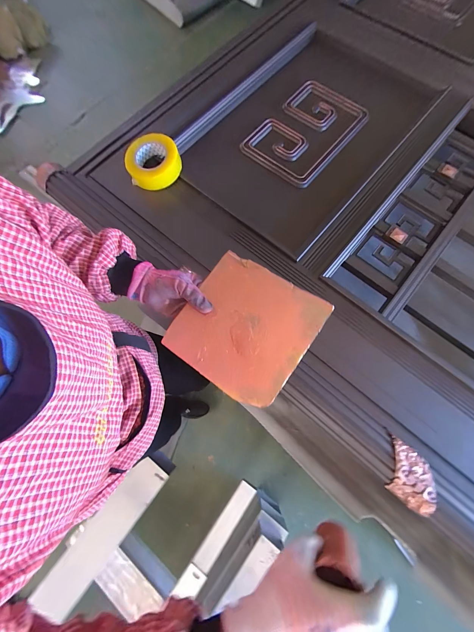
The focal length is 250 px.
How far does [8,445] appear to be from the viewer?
189 millimetres

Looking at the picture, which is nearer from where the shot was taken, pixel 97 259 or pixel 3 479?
pixel 3 479

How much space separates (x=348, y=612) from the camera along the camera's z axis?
0.232 metres

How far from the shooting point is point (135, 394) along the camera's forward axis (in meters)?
0.406

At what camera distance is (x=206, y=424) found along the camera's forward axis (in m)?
1.199

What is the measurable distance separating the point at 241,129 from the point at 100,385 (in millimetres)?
802

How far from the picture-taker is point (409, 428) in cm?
49.5

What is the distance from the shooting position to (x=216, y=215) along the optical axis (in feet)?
1.981

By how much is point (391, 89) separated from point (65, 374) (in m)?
1.038

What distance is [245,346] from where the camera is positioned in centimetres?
35.5

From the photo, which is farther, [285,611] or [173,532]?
[173,532]

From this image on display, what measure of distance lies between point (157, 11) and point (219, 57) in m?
1.405

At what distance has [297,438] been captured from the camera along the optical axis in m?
0.618

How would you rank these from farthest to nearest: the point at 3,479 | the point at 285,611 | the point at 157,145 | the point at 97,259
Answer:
the point at 157,145
the point at 97,259
the point at 285,611
the point at 3,479

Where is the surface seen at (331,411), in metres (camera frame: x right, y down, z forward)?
(0.178, 0.179, 0.478)

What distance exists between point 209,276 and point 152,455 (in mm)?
587

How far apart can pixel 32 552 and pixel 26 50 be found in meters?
2.475

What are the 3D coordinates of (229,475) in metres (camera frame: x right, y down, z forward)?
(-0.031, 0.709, 1.131)

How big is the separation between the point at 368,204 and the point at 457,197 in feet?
0.815

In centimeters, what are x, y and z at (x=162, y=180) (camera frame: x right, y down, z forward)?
(-18.0, -32.7, 61.5)

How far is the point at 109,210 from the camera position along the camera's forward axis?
0.602m

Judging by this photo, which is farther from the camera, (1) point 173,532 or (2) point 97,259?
(1) point 173,532

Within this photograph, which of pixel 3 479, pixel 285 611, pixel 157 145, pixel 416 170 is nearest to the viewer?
pixel 3 479
